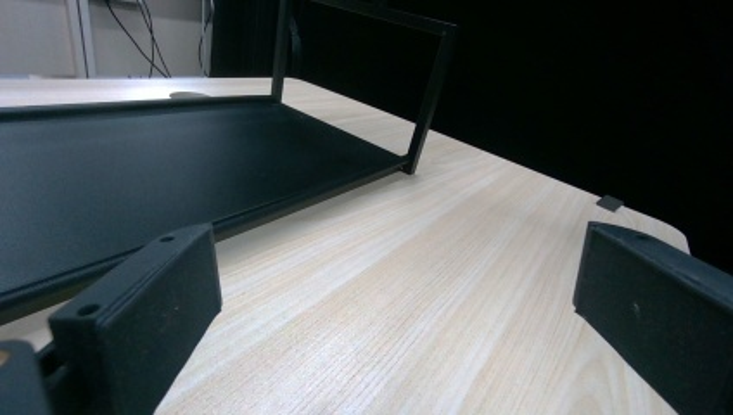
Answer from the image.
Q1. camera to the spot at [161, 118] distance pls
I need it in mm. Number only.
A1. 353

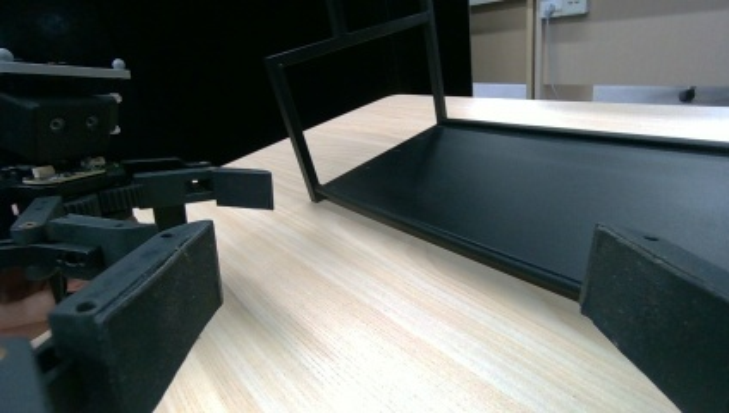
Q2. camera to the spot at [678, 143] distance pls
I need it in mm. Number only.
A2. 316

